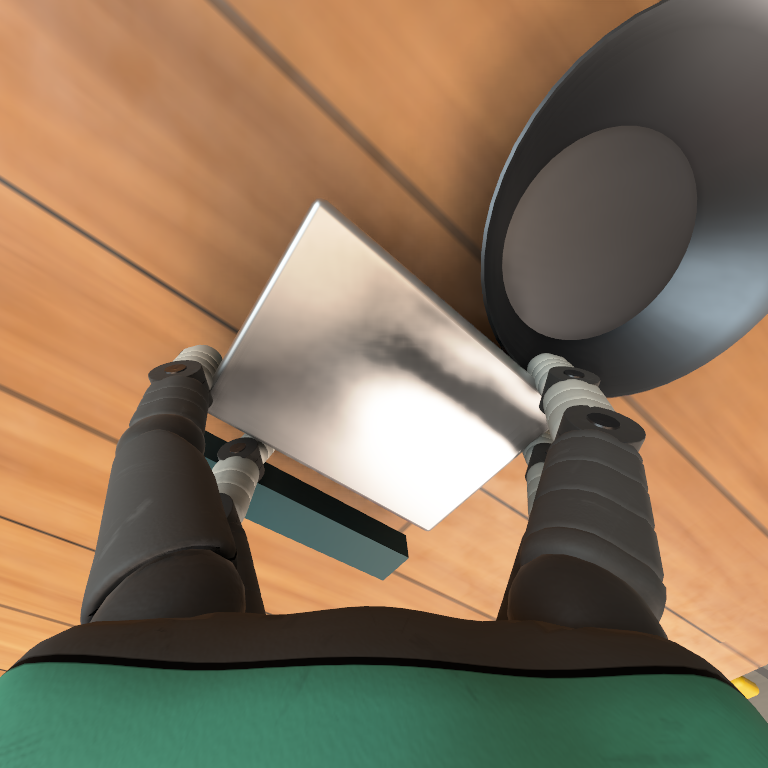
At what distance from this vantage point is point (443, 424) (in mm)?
122

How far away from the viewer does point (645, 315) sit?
15.1 centimetres

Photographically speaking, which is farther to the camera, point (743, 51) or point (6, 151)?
point (6, 151)

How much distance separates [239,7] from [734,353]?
0.999ft

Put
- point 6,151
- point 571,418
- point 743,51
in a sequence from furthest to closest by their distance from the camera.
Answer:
point 6,151
point 743,51
point 571,418

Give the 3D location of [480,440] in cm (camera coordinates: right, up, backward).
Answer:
(4.4, -2.6, -12.6)

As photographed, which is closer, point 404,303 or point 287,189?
point 404,303

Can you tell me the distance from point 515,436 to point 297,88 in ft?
0.576

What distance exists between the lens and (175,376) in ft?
0.305

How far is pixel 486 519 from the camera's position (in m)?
0.215

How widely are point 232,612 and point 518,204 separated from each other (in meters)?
0.171

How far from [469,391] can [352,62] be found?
14.2 cm

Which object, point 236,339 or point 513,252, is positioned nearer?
point 236,339

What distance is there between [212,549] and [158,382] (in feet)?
0.226

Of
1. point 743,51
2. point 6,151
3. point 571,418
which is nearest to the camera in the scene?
point 571,418

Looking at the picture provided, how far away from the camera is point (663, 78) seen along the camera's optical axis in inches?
4.07

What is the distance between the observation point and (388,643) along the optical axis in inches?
1.11

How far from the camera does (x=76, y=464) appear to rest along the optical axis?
180 millimetres

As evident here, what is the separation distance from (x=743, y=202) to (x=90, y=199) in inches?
11.60

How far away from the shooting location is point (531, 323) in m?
0.153

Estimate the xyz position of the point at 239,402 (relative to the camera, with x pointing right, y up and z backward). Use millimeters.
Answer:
(-61, -8, -115)

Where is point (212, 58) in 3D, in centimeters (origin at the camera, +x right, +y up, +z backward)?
(-6.8, 13.0, -10.9)

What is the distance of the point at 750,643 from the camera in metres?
0.308
